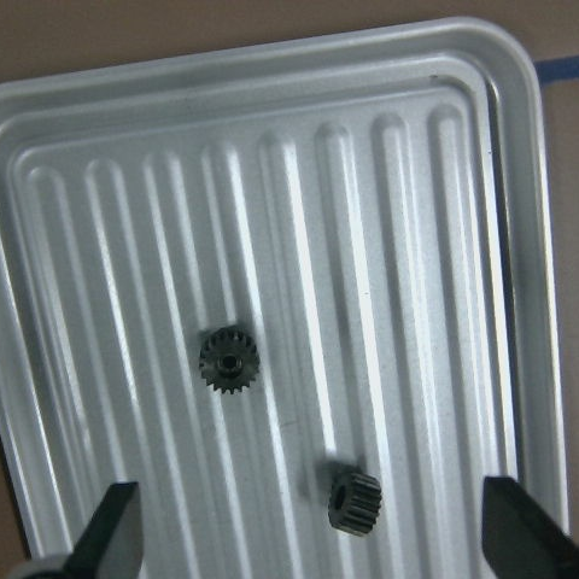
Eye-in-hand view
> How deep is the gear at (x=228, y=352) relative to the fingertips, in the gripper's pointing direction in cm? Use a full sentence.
Counting only the direction the gripper points, the gear at (x=228, y=352) is ahead of the jaw tips by 3.7 cm.
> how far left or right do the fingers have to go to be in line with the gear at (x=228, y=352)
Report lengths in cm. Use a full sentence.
Relative to the jaws, the side-to-side position of the gear at (x=228, y=352) is 2.5 cm left.
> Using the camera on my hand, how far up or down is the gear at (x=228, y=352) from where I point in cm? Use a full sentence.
The end-effector-frame vertical offset from the gripper line to the gear at (x=228, y=352) comes out to 3.2 cm up.
